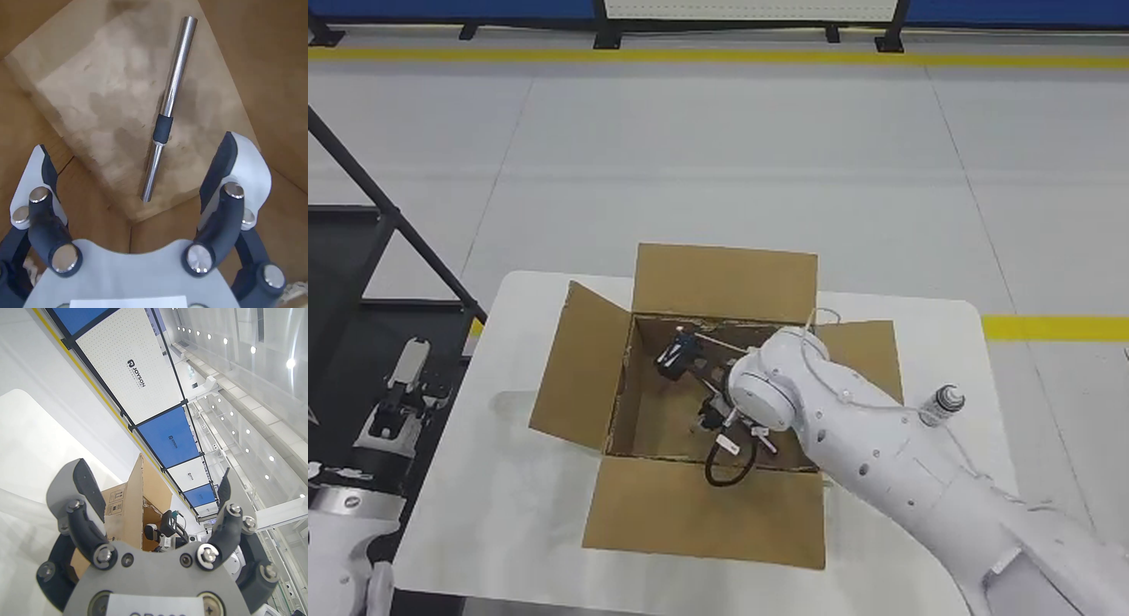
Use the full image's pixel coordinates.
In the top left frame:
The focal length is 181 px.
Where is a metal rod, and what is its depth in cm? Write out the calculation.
Position in the image: (168, 110)
Endpoints: (144, 202), (189, 16)
Apparent size = sqrt((189 - 144)^2 + (202 - 16)^2) = 191 px
Real size: about 23.7 cm
Distance from the camera = focal length * real size / apparent size = 181 * 23.7 / 191 = 22.5 cm
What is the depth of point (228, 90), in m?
0.212
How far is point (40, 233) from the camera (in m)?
0.066
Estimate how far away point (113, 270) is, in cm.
5.5
